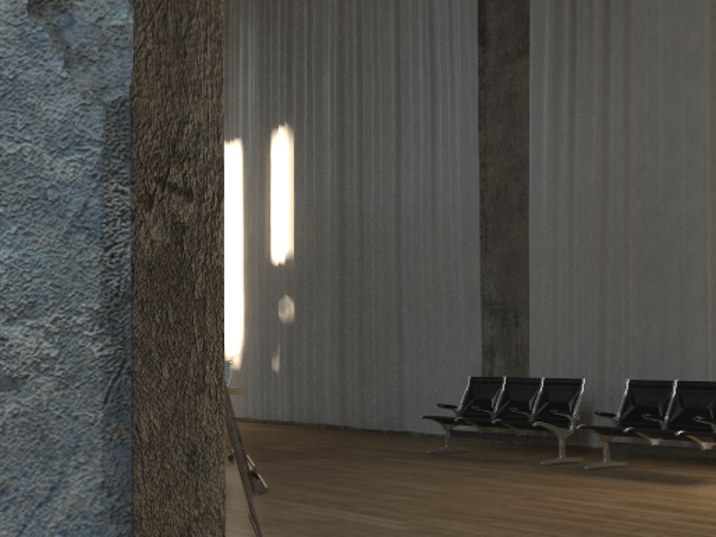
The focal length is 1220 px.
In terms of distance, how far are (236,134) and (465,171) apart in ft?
18.9

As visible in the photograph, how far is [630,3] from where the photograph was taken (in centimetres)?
1261

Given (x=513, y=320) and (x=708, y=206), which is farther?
(x=513, y=320)

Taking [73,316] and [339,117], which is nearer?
[73,316]

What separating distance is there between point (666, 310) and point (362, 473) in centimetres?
348

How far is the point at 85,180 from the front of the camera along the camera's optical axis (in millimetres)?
1150

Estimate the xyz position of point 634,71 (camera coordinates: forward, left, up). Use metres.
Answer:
(12.54, -2.85, 2.04)

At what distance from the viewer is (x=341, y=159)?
16996 mm

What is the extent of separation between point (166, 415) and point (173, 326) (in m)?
0.09

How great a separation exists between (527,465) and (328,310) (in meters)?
6.05

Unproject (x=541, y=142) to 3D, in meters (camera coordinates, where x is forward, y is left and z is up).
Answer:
(13.66, -2.05, 1.41)

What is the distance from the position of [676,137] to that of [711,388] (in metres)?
2.79

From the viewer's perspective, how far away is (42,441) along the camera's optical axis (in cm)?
114

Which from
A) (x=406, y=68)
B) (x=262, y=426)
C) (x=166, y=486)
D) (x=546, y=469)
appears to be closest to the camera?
(x=166, y=486)

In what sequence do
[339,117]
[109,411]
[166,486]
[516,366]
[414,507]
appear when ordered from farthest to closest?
1. [339,117]
2. [516,366]
3. [414,507]
4. [166,486]
5. [109,411]

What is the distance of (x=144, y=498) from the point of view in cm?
117

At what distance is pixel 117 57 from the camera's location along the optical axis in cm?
117

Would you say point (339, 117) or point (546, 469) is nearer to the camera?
point (546, 469)

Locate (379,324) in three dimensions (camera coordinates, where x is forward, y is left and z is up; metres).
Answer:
(16.15, -0.29, -0.75)

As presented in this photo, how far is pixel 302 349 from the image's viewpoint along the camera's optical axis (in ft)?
58.1

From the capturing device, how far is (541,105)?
13.7 meters

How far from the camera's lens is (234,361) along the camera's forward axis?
19.3 metres

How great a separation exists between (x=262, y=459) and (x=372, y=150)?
5272 mm
